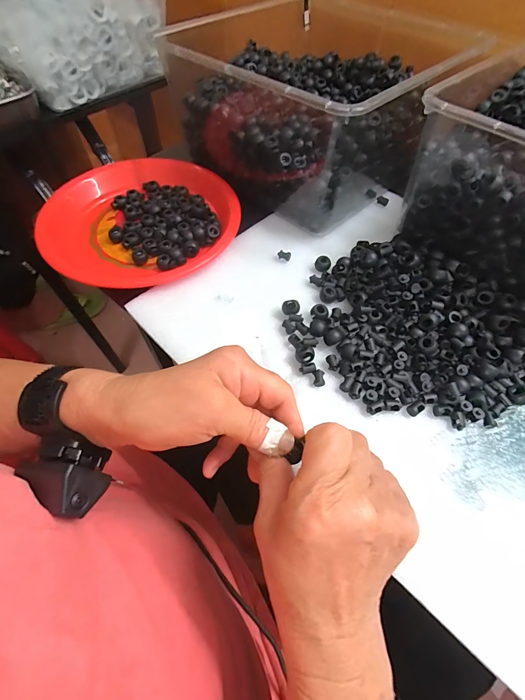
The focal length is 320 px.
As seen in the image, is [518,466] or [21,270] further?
[21,270]

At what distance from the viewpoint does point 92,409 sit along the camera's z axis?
19.6 centimetres

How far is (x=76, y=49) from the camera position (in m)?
0.516

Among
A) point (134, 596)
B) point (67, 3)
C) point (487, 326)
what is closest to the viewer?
point (134, 596)

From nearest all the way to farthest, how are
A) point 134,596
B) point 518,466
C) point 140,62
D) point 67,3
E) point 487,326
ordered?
point 134,596, point 518,466, point 487,326, point 67,3, point 140,62

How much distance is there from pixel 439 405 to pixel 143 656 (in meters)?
0.268

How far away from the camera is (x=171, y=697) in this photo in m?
0.175

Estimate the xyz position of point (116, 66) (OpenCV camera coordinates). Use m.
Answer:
(-0.260, -0.503, 0.573)

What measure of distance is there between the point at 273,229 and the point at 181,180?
151mm

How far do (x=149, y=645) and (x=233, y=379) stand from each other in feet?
0.533

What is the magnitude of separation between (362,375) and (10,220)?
0.851m

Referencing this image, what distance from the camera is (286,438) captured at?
21.3 cm

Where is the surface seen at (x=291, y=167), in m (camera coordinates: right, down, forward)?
(0.033, -0.205, 0.361)

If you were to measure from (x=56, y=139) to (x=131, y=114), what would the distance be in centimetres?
16.6

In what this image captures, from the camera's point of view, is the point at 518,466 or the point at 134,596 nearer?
the point at 134,596

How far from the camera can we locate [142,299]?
33.5 cm

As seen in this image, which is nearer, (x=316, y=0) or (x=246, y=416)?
(x=246, y=416)

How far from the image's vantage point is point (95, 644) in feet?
0.550

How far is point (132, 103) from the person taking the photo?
0.634 meters

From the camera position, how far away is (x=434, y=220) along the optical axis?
33.1 cm

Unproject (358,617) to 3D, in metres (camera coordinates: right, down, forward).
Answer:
(0.049, 0.138, 0.166)

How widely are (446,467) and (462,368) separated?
87 mm

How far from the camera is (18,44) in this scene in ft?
1.622
